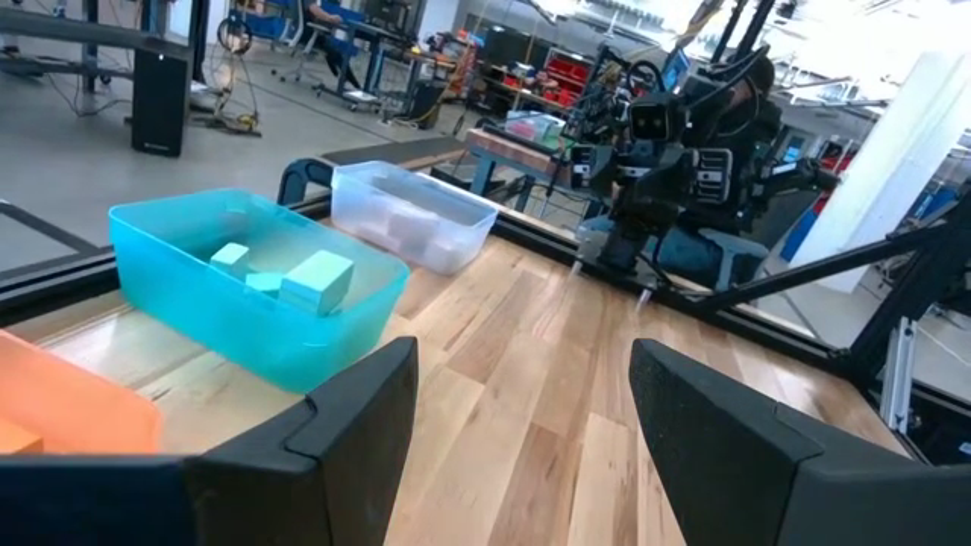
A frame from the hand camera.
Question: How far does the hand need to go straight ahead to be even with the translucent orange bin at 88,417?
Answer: Looks like 8.1 cm.

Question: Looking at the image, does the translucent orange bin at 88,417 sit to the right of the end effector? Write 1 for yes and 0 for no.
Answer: 0

